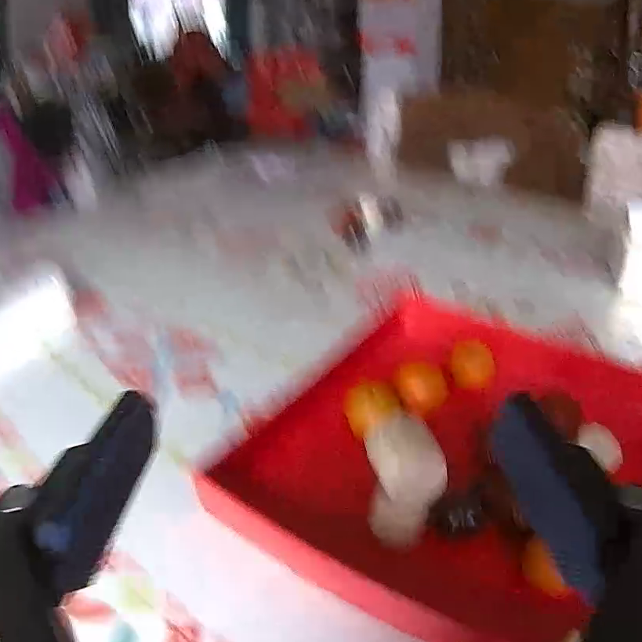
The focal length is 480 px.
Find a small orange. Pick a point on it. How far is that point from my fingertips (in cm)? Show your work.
Where the fingertips would meet: pixel (326, 390), depth: about 13.1 cm
Small orange: pixel (470, 364), depth: about 31.6 cm
Ahead = object depth - fingertip depth = 31.6 - 13.1 = 18.5 cm
Right of the fingertips: about 9.8 cm
Down from the fingertips: about 3.4 cm
Total distance = sqrt(ahead^2 + right^2 + down^2) = sqrt(18.5^2 + 9.8^2 + 3.4^2) = 21.2 cm
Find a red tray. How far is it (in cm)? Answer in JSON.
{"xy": [296, 487], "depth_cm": 24.8}
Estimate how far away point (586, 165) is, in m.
0.888
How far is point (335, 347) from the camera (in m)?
0.377
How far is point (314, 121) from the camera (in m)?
2.752
